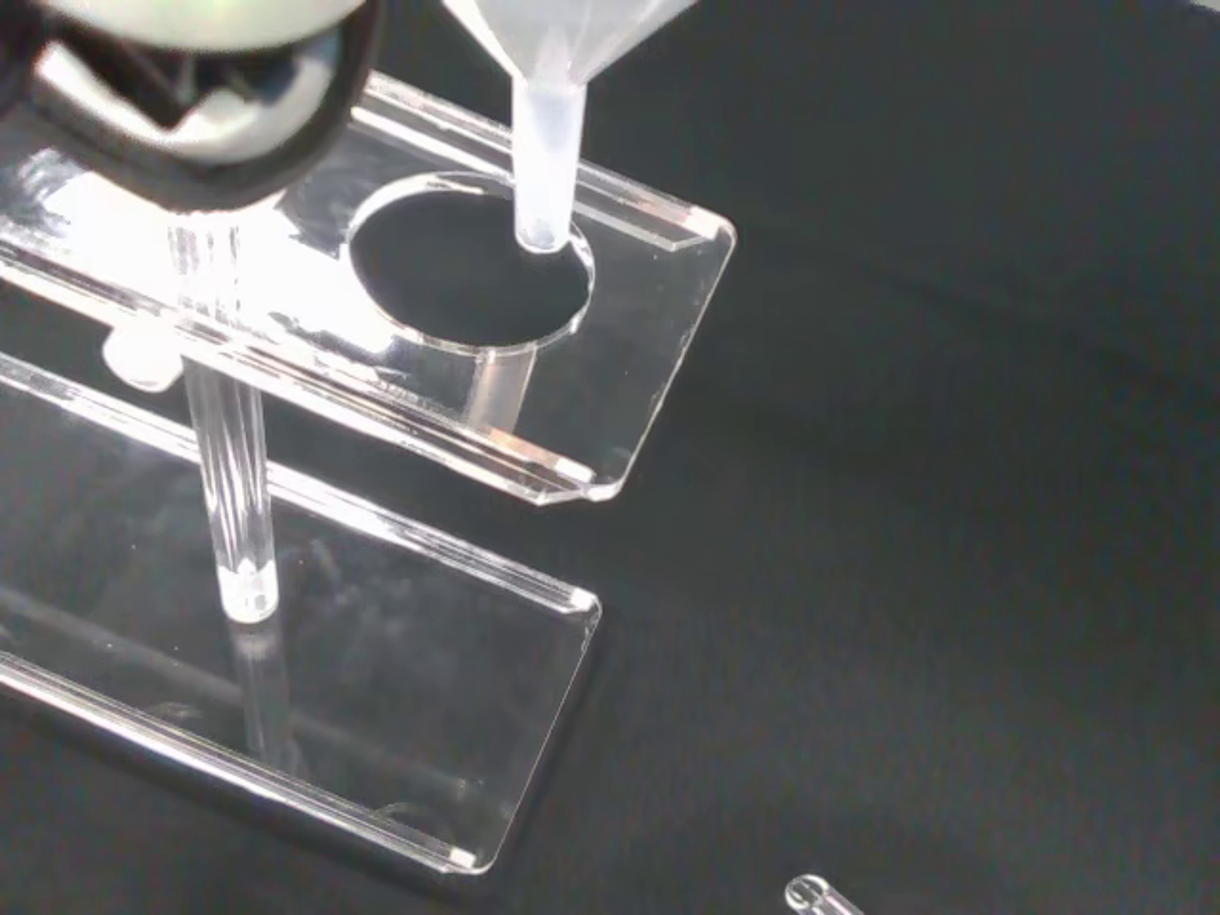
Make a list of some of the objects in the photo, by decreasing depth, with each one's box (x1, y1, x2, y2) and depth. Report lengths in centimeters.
clear acrylic rack: [0, 74, 734, 875]; 35.6 cm
clear acrylic rod: [170, 214, 278, 623]; 27.4 cm

